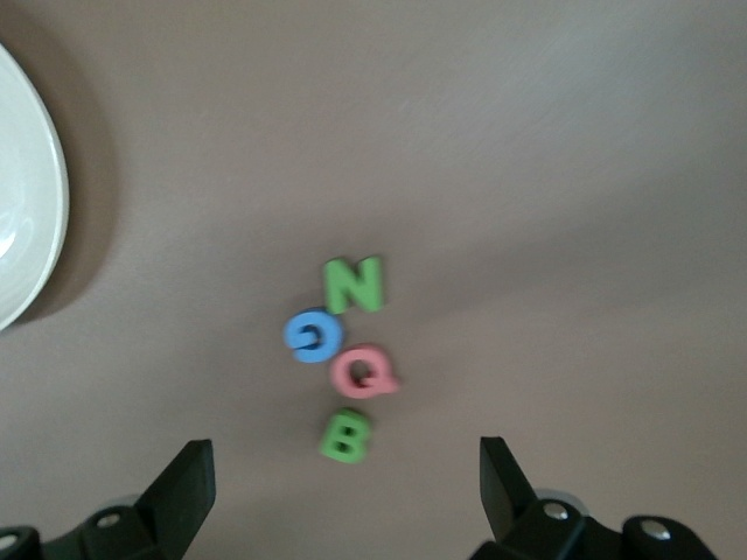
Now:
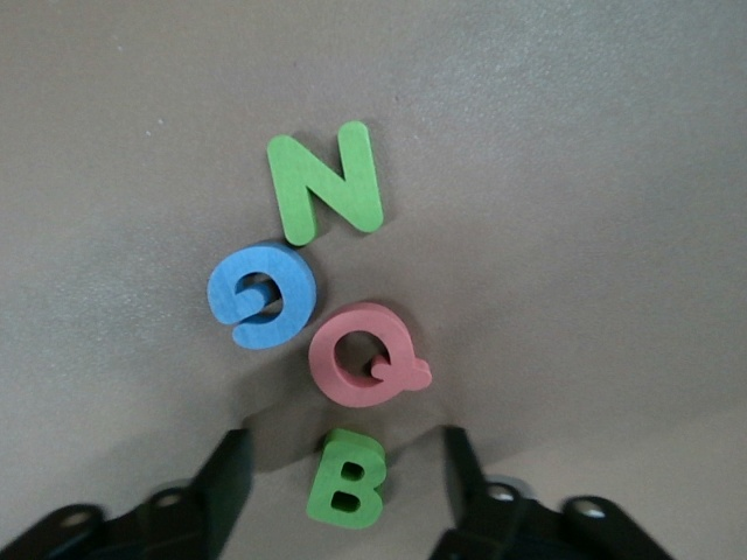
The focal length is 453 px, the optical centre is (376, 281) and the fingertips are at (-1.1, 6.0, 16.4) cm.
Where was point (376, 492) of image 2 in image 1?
[362, 444]
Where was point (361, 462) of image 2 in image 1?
[354, 427]
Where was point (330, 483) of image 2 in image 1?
[335, 436]
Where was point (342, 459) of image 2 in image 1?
[343, 424]
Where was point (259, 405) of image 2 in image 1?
[301, 390]
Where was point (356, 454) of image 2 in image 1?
[352, 422]
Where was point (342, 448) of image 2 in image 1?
[343, 419]
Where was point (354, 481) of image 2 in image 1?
[349, 436]
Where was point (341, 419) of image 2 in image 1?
[345, 403]
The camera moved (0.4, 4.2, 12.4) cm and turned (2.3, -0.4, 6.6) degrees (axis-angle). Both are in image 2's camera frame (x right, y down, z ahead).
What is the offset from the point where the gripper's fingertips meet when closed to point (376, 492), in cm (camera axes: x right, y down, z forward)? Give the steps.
In image 1: (362, 444)
Lens distortion: small
Corrected for the turn = (362, 444) rotated by (-2.3, 0.4, -6.6) degrees = (385, 465)
Shift in y = 465 − 492 = -27 px
Pixels from centre = 465 − 281 = 184 px
Depth = (focal length × move down − pixels from centre × move ahead) ÷ shift = (453 × 4.2 − 184 × 12.4) ÷ (-27) = (1902.6 − 2281.6) ÷ (-27) = -379 ÷ (-27) = 14.0 cm
Right of the camera = (x − centre x) × depth ÷ focal length = (376 − 376) × 14.0 ÷ 453 = 0.0 cm
Down from the camera = (y − centre y) × depth ÷ focal length = (492 − 281) × 14.0 ÷ 453 = 6.5 cm
Offset = (right, down, depth) − fingertips = (0.0, 6.5, 14.0) − (-1.1, 6.0, 16.4) = (1.1, 0.5, -2.4) cm
Between the fingers? yes
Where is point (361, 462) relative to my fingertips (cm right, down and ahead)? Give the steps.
In image 1: (354, 427)
Lens distortion: small
Corrected for the turn = (354, 427) rotated by (-2.3, 0.4, -6.6) degrees = (375, 449)
Shift in x = 375 − 361 = 14 px
Pixels from centre = 375 − 376 = -1 px
Depth = (focal length × move right − pixels from centre × move ahead) ÷ shift = (453 × 0.4 − (-1) × 12.4) ÷ 14 = (181.2 − (-12.4)) ÷ 14 = 193.6 ÷ 14 = 13.8 cm
Right of the camera = (x − centre x) × depth ÷ focal length = (361 − 376) × 13.8 ÷ 453 = -0.5 cm
Down from the camera = (y − centre y) × depth ÷ focal length = (462 − 281) × 13.8 ÷ 453 = 5.5 cm
Offset = (right, down, depth) − fingertips = (-0.5, 5.5, 13.8) − (-1.1, 6.0, 16.4) = (0.6, -0.5, -2.6) cm
Between the fingers? maybe
